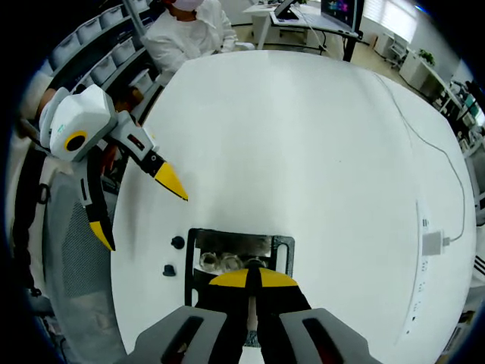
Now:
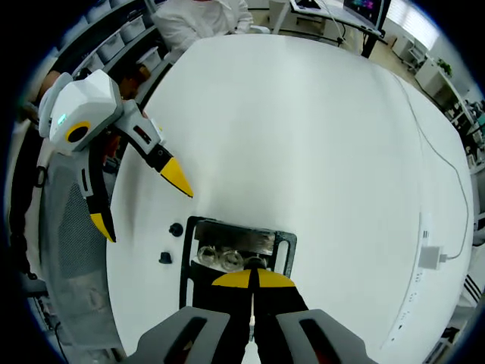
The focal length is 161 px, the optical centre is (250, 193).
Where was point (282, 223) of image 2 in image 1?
[279, 227]
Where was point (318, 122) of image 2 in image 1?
[306, 128]
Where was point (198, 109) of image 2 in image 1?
[192, 126]
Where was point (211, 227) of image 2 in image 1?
[211, 235]
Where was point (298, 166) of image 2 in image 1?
[290, 172]
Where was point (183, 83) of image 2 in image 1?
[176, 102]
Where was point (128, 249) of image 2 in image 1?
[131, 263]
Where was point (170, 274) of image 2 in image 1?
[175, 286]
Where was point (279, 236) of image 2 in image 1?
[277, 240]
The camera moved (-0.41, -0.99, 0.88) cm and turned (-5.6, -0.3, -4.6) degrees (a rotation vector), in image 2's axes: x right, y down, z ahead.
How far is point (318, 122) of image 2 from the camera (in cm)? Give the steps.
Same point in image 1: (306, 128)
Lens distortion: too large to triangulate
Depth ≈ 21.3 cm
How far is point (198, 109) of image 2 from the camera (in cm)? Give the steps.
Same point in image 1: (192, 126)
Lens distortion: too large to triangulate
Depth ≈ 23.4 cm
